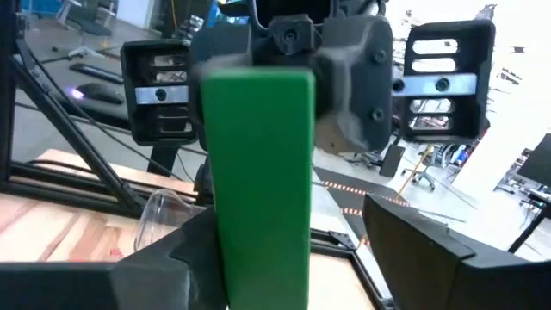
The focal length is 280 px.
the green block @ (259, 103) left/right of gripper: left
